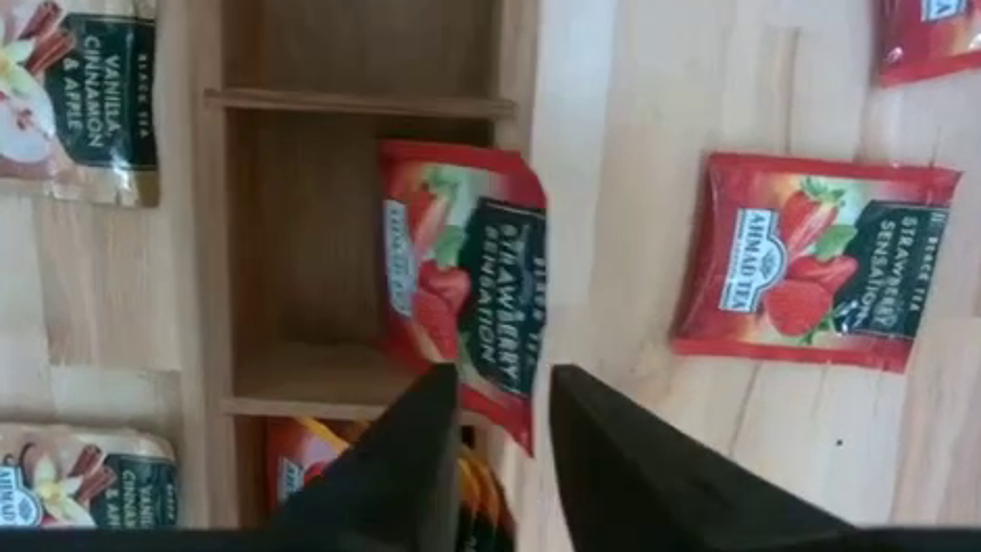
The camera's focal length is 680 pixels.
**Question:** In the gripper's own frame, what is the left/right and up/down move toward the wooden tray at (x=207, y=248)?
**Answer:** It needs 67 mm left and 4 mm up.

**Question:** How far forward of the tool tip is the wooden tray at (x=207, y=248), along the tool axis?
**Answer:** Still 58 mm.

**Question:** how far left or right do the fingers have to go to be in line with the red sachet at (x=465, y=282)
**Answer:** I'd say 5 mm left.

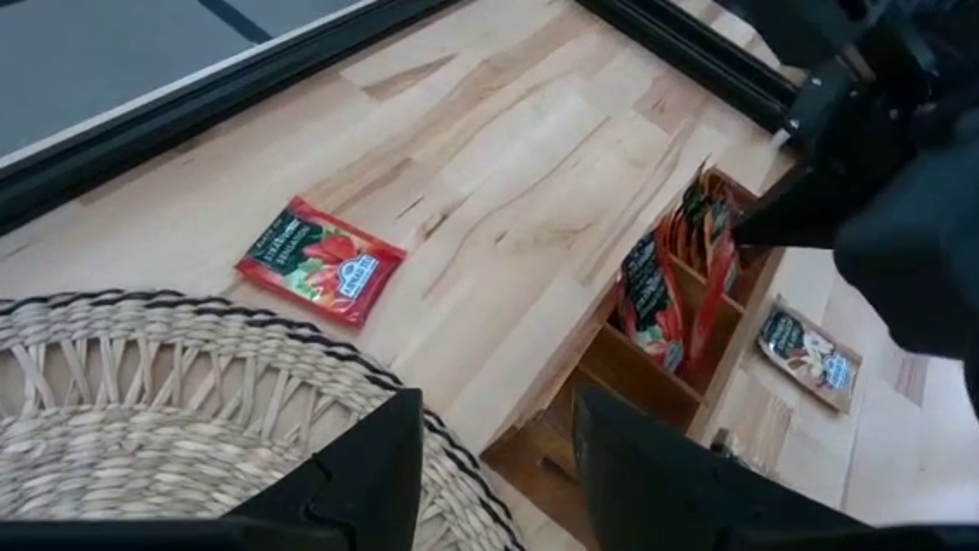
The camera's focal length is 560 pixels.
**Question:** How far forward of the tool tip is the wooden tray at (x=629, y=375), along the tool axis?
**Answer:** Still 178 mm.

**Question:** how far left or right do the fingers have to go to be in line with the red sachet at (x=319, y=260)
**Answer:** I'd say 84 mm left.

